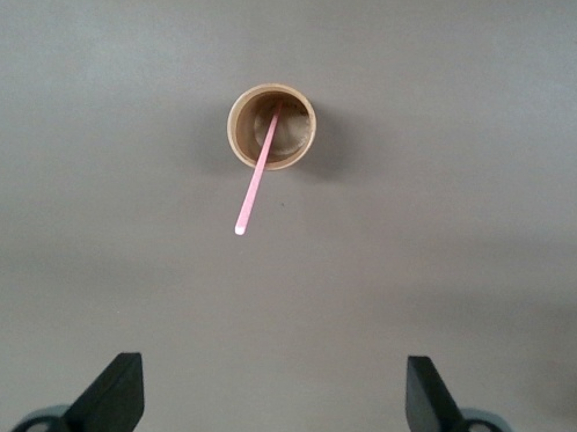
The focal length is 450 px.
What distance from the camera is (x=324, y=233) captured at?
560 millimetres

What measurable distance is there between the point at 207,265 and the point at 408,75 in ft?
1.11

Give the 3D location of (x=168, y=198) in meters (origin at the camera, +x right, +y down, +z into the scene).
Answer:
(-0.150, -0.022, 0.569)

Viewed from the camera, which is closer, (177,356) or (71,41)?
(71,41)

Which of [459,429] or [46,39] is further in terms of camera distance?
[46,39]

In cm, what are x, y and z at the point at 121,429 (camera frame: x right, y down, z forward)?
(-5.0, 6.4, 13.8)

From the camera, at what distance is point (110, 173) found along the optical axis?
1.866ft

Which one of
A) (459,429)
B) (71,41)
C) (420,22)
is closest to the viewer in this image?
(459,429)

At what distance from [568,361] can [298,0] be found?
0.56 metres

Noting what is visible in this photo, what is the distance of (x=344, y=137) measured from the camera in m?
0.53

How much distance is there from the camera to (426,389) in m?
0.12

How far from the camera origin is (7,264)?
23.85 inches

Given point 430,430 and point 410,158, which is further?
point 410,158

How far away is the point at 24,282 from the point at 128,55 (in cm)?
32.9

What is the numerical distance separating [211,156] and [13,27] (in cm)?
28.3

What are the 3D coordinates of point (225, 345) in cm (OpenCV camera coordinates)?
(-8.3, 17.2, 60.2)

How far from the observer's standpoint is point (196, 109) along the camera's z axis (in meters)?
0.54

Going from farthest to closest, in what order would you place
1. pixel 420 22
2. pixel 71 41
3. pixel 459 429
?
pixel 71 41 → pixel 420 22 → pixel 459 429

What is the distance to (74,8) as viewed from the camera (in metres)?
0.53

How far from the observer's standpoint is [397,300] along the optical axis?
1.867 feet

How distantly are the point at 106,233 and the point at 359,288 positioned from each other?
0.33 m

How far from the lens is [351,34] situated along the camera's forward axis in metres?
0.51

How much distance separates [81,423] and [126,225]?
0.49 m
